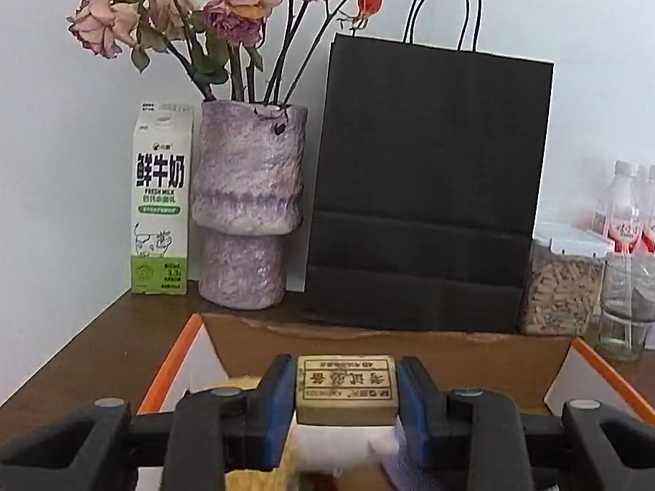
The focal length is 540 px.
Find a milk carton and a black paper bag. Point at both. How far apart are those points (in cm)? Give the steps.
Milk carton: pixel (161, 202), depth ≈ 61.5 cm
Black paper bag: pixel (429, 194), depth ≈ 59.6 cm
Offset in the image plane ≈ 31.4 cm
Depth offset = 61.5 − 59.6 = 1.9 cm
Straight-line distance = √(offset in the image plane² + depth offset²) = √(31.4² + 1.9²) = 31.5 cm
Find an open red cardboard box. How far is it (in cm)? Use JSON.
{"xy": [171, 367], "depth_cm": 32.9}
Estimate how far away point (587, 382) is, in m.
0.403
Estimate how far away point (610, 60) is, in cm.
65.3
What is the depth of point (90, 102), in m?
0.682
